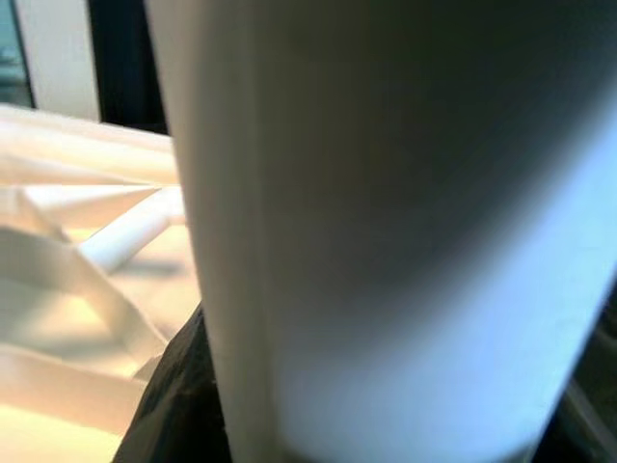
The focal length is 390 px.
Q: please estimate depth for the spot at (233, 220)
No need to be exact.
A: The camera is 5 cm from the spot at (233, 220).
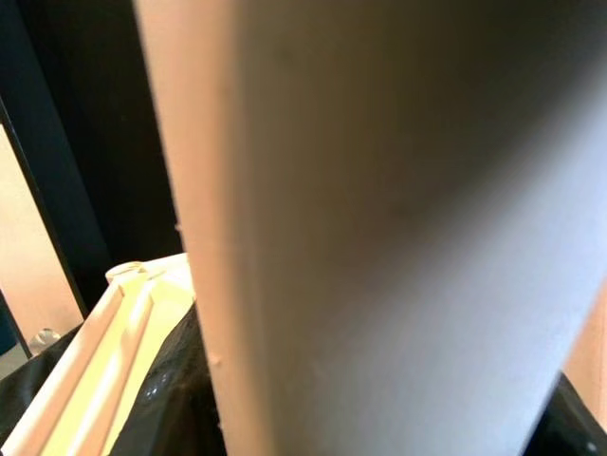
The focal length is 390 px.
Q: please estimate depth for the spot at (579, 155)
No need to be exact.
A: The camera is 5 cm from the spot at (579, 155).
